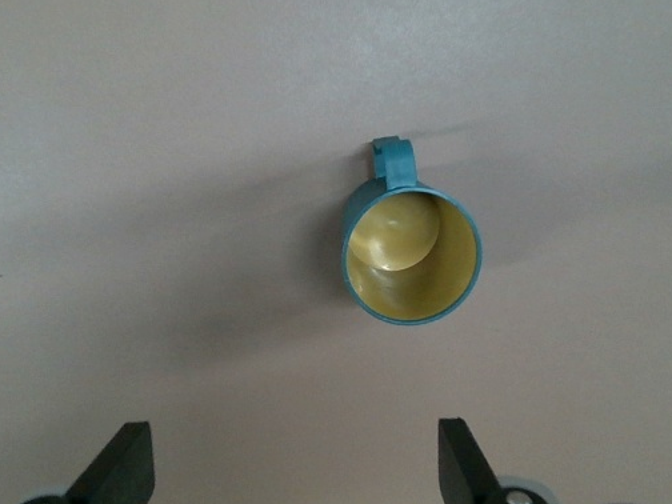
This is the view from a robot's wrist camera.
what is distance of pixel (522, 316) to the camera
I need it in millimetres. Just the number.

411

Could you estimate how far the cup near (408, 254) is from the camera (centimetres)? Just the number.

39.2

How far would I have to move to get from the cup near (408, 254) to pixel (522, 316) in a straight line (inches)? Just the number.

4.2

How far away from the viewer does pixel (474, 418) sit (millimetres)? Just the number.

437

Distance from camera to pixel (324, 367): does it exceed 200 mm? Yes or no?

Yes.

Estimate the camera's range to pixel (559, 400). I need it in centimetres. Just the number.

43.3

